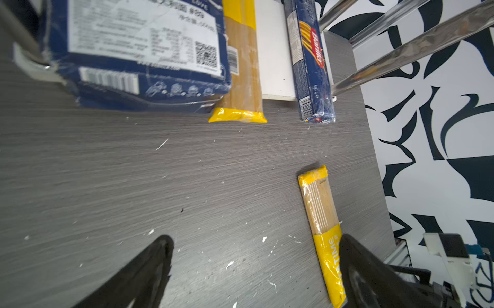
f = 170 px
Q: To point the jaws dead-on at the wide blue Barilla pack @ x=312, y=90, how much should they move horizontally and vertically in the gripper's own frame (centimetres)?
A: It's 11.5 centimetres to the right and 3.2 centimetres up.
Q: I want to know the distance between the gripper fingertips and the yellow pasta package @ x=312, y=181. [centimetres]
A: approx 33.0 centimetres
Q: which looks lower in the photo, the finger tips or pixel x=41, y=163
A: The finger tips are lower in the photo.
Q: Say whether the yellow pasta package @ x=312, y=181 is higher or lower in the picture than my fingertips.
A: In the picture, the yellow pasta package @ x=312, y=181 appears higher than the fingertips.
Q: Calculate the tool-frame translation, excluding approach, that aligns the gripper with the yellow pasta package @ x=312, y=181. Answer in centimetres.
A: To center the yellow pasta package @ x=312, y=181 on the tool axis, the gripper moves 14.0 centimetres to the right and 15.3 centimetres down.
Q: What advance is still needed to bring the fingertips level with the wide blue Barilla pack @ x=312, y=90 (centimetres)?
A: 27.5 centimetres ahead.
